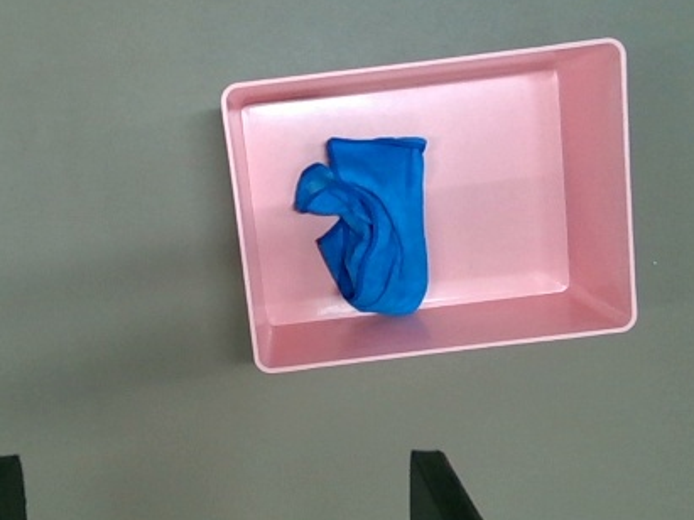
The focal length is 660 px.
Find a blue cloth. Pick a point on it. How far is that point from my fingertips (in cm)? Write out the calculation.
Where the fingertips would meet: pixel (217, 465), depth ≈ 16.4 cm
Blue cloth: pixel (367, 186), depth ≈ 58.6 cm
Forward = object depth − fingertip depth = 58.6 − 16.4 = 42.2 cm
Right of the fingertips ≈ 10.6 cm
Down from the fingertips ≈ -9.6 cm
Distance = √(forward² + right² + down²) = √(42.2² + 10.6² + (-9.6)²) = 44.6 cm
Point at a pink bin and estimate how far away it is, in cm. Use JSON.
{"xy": [524, 127], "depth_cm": 61.1}
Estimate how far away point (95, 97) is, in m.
0.61
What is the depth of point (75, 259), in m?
0.64
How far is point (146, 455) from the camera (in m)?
0.67
